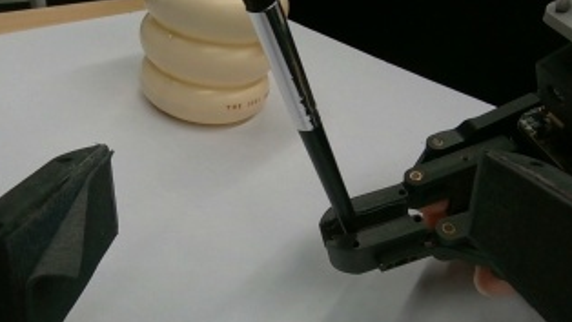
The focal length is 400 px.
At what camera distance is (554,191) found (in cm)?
7.4

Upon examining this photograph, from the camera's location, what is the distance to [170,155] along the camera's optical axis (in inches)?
10.16

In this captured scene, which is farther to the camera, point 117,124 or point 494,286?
point 117,124

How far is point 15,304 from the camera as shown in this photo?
6.0cm

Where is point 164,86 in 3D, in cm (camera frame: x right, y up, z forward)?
(-8.6, 5.3, 27.1)

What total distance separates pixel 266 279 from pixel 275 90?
0.204 metres

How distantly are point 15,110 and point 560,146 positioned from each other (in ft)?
1.019

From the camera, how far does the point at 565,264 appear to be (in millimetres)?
72

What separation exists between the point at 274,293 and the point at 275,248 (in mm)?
29

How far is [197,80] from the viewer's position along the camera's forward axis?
0.263m

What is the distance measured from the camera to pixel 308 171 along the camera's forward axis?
0.281 m

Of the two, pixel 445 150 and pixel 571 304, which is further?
pixel 445 150

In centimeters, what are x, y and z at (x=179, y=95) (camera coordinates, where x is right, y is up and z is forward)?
(-7.5, 4.6, 26.9)

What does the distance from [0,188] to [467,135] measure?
0.782 feet

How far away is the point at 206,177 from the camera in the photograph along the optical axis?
0.250 metres

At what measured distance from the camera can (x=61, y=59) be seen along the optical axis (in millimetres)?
321

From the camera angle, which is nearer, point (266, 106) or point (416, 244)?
point (416, 244)

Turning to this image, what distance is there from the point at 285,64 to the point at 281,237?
15.0cm

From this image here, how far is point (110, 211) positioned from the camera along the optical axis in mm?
89

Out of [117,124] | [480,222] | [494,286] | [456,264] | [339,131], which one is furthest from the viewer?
[339,131]

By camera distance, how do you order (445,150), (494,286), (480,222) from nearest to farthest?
(480,222), (494,286), (445,150)

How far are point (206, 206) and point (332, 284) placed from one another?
0.271 feet

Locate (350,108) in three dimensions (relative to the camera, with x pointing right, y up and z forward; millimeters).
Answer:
(59, 49, 371)
